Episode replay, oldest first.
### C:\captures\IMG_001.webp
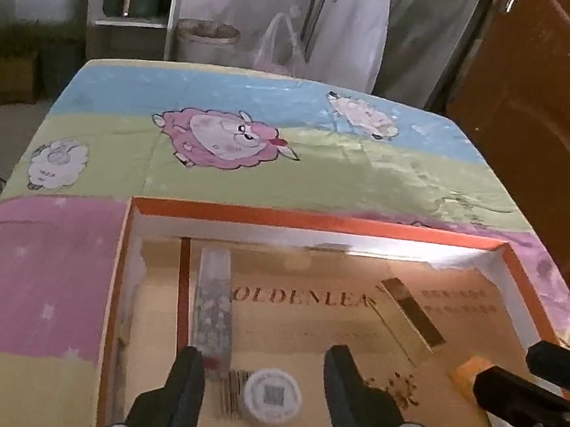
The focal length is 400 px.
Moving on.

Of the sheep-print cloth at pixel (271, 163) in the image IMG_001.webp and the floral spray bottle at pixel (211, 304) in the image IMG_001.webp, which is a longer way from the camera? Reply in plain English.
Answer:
I'd go with the sheep-print cloth.
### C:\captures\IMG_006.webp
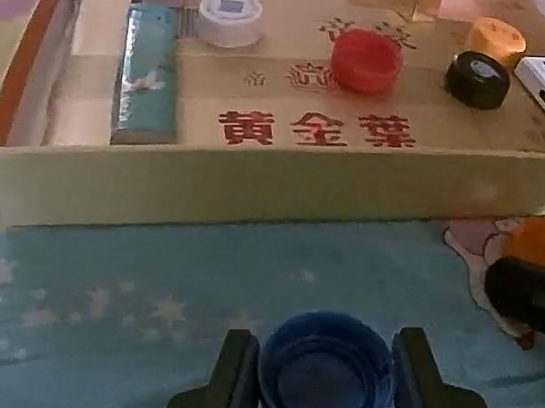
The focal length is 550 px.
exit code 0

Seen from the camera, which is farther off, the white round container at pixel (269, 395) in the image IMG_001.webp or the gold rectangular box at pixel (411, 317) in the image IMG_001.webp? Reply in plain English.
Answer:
The gold rectangular box is more distant.
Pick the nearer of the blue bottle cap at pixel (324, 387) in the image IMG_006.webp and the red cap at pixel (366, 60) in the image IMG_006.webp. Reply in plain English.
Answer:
I'd say the blue bottle cap.
